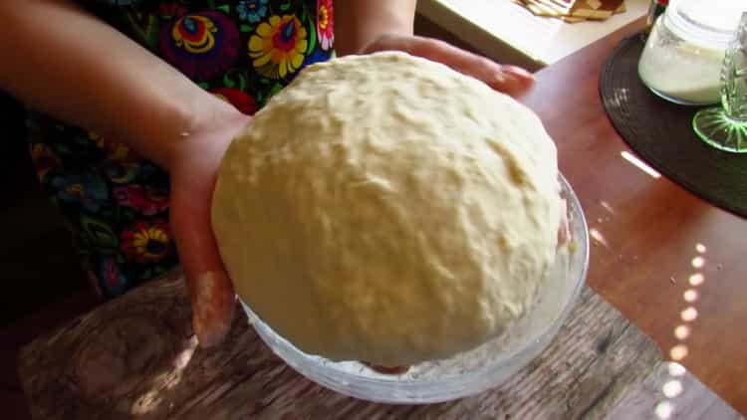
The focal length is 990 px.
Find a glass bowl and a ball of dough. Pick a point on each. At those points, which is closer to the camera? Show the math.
Glass bowl: at (465, 363), depth ≈ 72.5 cm
Ball of dough: at (388, 210), depth ≈ 65.4 cm
Comparison: 65.4 < 72.5
Closer to the camera: ball of dough
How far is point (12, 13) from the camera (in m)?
0.767
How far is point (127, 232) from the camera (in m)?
0.982
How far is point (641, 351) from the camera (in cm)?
79.6
